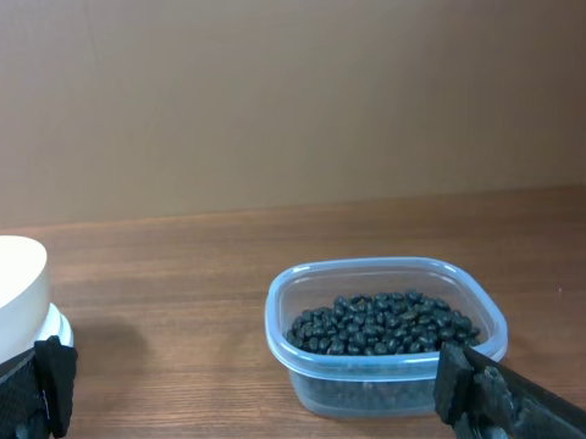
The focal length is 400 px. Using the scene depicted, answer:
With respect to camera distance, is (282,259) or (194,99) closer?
(282,259)

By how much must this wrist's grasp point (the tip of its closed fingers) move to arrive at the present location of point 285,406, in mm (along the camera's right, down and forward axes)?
(3, 108, 207)

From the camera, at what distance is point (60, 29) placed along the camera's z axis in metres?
0.49

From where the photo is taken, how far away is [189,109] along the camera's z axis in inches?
21.86

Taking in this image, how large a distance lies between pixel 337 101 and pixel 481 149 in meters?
0.23

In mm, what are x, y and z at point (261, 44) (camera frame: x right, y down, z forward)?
(-43, -234, 526)

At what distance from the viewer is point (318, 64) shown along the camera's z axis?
0.54 m

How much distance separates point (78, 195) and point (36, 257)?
307mm

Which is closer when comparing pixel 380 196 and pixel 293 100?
pixel 293 100

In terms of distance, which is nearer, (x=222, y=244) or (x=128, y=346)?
(x=128, y=346)

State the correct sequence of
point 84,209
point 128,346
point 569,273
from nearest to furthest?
point 128,346 → point 569,273 → point 84,209

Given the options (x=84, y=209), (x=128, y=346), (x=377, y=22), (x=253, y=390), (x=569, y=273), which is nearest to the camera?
(x=253, y=390)

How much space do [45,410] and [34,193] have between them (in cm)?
62.6

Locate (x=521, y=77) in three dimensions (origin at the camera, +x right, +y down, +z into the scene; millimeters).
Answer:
(315, -197, 577)

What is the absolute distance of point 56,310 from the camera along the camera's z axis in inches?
13.72

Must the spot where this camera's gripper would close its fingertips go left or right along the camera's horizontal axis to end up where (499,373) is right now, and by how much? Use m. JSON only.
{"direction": "right", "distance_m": 0.049}

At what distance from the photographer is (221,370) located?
33.4cm

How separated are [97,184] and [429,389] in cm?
53.9

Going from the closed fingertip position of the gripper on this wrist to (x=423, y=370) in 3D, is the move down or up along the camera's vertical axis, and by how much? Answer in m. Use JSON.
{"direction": "down", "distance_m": 0.056}

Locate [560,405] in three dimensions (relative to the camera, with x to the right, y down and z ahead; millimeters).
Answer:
(44, 31, 69)

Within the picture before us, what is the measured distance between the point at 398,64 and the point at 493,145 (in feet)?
0.64

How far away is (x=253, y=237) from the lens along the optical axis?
1.807 feet

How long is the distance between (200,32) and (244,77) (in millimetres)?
81

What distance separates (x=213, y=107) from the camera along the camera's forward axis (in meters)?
0.56

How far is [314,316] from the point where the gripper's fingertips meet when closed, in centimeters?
23.4

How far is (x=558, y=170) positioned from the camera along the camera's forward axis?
25.33 inches

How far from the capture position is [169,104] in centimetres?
54.9
